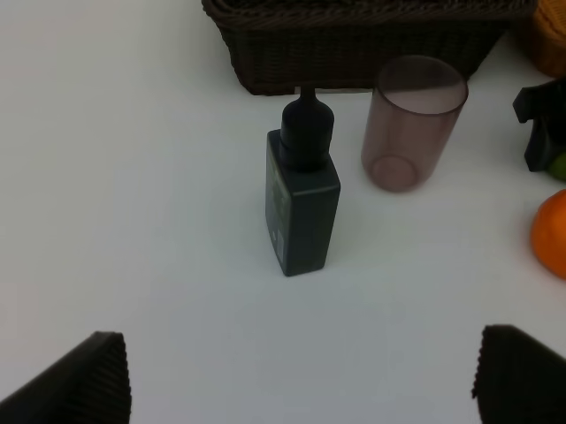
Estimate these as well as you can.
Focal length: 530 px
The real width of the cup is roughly 66mm.
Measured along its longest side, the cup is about 113mm.
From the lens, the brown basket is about 476mm away.
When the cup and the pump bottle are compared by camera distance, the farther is the cup.
